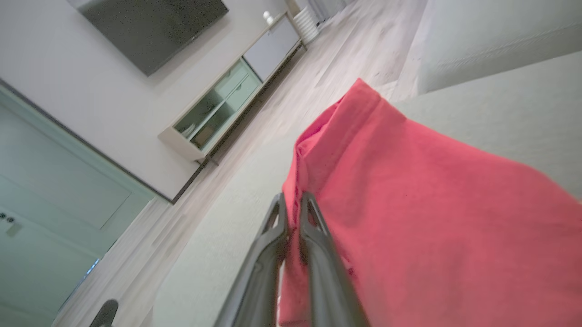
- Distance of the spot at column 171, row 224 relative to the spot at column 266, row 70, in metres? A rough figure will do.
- 1.76 metres
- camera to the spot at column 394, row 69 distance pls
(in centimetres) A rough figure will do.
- The spot at column 394, row 69 sits about 117 centimetres away.
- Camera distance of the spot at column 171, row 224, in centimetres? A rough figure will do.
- I'd estimate 183 centimetres.
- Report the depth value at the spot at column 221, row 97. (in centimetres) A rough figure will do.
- It's roughly 201 centimetres from the lens.
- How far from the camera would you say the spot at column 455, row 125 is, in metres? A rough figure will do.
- Roughly 0.24 metres from the viewpoint.
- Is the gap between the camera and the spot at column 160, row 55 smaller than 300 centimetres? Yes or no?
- Yes
